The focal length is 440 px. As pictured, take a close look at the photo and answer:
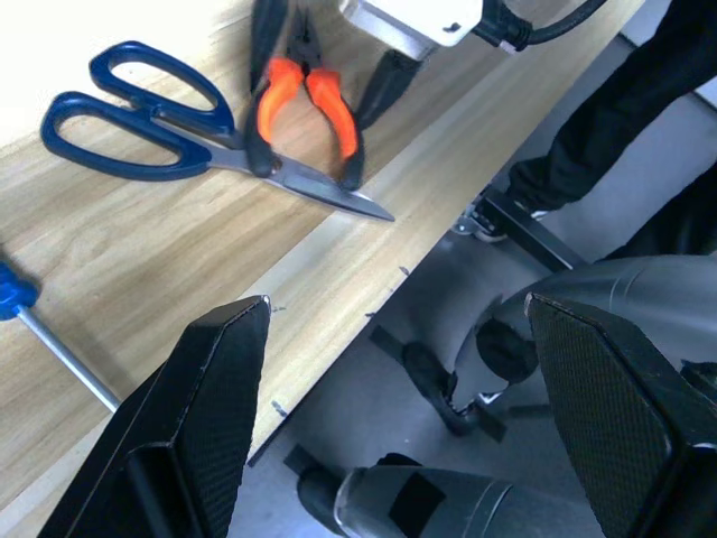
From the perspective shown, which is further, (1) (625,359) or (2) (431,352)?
(2) (431,352)

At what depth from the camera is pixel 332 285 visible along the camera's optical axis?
224mm

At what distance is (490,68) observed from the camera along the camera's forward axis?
324 mm

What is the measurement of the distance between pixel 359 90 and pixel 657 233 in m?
0.848

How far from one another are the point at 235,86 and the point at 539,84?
23.2 centimetres

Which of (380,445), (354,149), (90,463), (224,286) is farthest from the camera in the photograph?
(380,445)

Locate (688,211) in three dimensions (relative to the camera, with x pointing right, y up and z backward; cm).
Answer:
(63.1, 11.6, -82.9)

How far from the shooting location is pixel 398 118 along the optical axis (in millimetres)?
277

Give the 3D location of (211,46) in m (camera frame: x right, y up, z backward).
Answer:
(-0.086, 0.133, -0.258)

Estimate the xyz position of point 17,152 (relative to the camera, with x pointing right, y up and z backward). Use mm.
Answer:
(-157, 55, -201)

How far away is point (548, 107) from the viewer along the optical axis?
33.4cm

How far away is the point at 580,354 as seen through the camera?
3.20 inches

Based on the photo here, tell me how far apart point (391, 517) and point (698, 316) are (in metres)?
0.290

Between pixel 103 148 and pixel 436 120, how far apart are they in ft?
0.635

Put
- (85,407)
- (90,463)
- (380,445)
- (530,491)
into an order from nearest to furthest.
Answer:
(90,463)
(85,407)
(530,491)
(380,445)

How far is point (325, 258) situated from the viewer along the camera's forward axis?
22.7cm

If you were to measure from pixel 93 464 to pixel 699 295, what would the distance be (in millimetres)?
406

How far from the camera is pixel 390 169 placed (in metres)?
0.260

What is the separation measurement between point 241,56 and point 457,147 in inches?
5.68

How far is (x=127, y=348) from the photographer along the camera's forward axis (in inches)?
7.12

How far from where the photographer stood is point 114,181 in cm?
20.9

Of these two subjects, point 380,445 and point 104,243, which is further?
point 380,445
